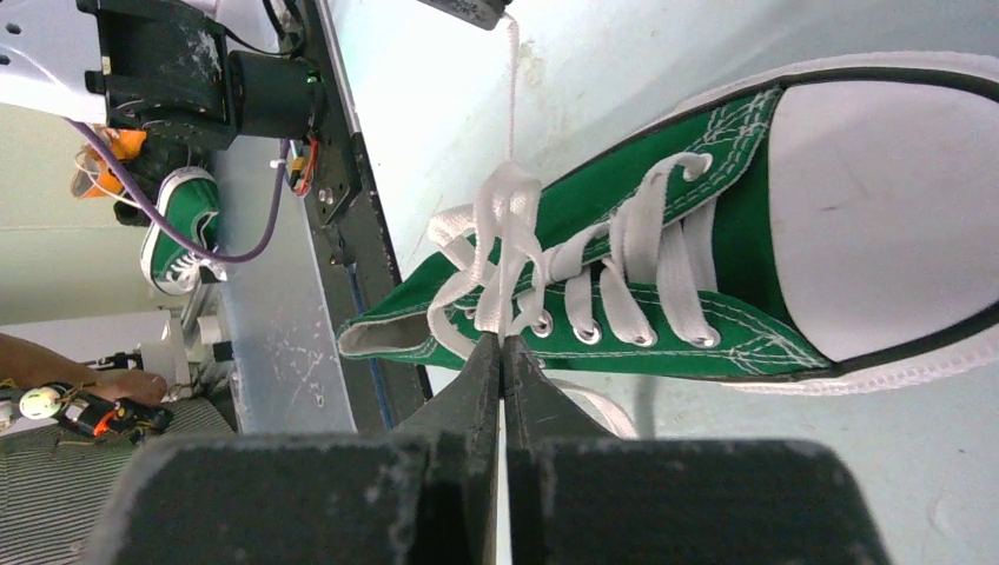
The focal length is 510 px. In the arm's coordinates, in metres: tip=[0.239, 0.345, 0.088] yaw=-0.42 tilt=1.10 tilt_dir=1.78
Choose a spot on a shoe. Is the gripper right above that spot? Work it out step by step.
Shoe: at (758, 256)
Going straight down, the gripper lands at: (561, 333)
Offset right in the image ≈ 0.058 m
Offset up in the image ≈ 0.026 m
Image right, in the arm's axes = (cos(yaw), sin(yaw)) = (cos(-0.42), sin(-0.42)) = (0.913, -0.408)
Image up, in the arm's axes = (-sin(yaw), cos(yaw)) = (0.408, 0.913)
Move = offset right · image right + offset up · image up = 0.058 · (0.913, -0.408) + 0.026 · (0.408, 0.913) = (0.064, 0.000) m
Goal = tip + move = (0.239, 0.345) + (0.064, 0.000) = (0.303, 0.345) m
Distance to move = √(0.064² + 0.000²) = 0.064 m
Lined up (within 0.02 m)? 0.064 ≥ 0.02, so no
